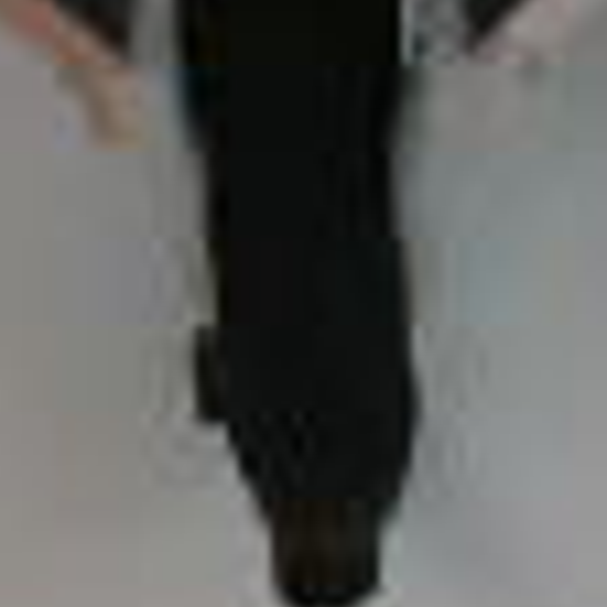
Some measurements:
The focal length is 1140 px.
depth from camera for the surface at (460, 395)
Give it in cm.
30.9 centimeters
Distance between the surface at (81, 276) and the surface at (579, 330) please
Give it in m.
0.130 meters
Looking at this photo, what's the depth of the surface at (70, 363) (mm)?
299 millimeters
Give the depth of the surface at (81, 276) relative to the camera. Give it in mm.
286 millimeters
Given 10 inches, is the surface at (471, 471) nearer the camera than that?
No
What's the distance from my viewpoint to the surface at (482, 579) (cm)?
33.9 centimeters
